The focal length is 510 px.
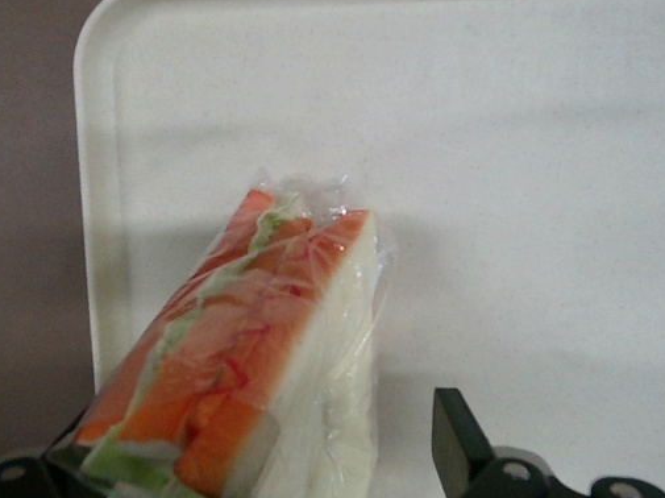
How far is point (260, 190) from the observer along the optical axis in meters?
0.197

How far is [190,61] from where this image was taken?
0.197 meters

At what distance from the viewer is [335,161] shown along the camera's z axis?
0.652 ft

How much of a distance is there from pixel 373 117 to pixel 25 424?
0.672 feet

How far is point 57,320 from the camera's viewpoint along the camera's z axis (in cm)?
22.1

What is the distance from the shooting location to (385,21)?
0.622ft

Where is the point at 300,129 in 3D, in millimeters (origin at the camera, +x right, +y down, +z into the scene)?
(-12, -47, 198)

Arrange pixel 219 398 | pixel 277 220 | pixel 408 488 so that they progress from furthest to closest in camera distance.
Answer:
pixel 408 488, pixel 277 220, pixel 219 398

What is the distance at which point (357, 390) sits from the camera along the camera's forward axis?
0.189 m

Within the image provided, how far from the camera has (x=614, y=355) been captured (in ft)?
0.657

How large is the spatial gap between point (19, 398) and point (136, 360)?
14.2 centimetres

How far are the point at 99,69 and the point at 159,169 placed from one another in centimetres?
4.5

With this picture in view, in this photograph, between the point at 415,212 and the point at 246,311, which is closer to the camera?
the point at 246,311

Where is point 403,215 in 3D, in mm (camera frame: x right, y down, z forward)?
(28, -13, 199)

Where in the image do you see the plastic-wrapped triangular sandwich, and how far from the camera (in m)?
(249, 370), 0.118 m

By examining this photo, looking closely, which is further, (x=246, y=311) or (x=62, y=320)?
(x=62, y=320)

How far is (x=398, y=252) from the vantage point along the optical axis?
0.662 feet

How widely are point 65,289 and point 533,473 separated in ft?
0.642
